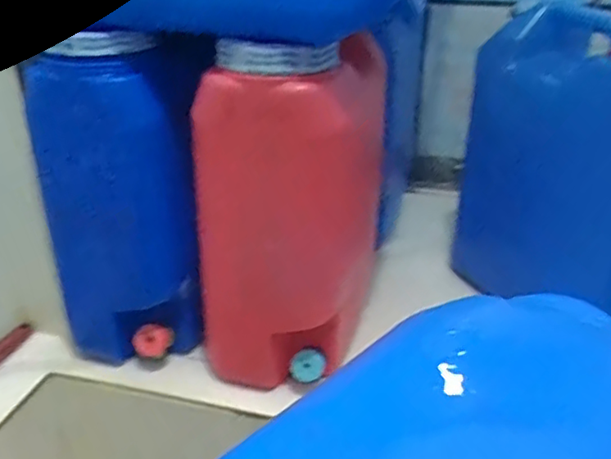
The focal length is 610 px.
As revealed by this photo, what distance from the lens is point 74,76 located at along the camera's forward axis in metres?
0.606

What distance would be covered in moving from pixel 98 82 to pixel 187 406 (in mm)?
399

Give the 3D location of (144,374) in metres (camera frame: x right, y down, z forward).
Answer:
(-0.207, 0.186, 0.789)

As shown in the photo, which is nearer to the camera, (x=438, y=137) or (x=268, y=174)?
(x=268, y=174)

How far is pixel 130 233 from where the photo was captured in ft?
2.276

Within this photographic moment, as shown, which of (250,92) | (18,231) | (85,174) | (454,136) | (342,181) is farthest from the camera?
(454,136)

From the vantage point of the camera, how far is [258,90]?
57.2 centimetres

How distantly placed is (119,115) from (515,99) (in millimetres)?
495

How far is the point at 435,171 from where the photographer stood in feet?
4.028

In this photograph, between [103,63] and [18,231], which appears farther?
[18,231]

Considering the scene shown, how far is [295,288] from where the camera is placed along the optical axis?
694 millimetres

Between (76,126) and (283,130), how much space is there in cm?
21.5

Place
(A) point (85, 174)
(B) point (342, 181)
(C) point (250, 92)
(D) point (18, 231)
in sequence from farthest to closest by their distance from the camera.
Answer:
(D) point (18, 231), (B) point (342, 181), (A) point (85, 174), (C) point (250, 92)

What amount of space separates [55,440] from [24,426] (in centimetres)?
4.6

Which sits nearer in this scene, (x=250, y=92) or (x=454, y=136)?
(x=250, y=92)

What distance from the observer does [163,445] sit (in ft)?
2.708

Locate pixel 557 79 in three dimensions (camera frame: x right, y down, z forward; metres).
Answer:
(0.288, -0.171, 0.703)

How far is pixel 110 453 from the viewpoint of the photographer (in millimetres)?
845

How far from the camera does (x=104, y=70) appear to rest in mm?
607

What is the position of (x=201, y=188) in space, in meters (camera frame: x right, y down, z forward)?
(-0.112, -0.043, 0.657)

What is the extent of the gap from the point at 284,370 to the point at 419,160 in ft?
2.158

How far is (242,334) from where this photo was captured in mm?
720

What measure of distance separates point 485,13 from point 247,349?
73.7 cm
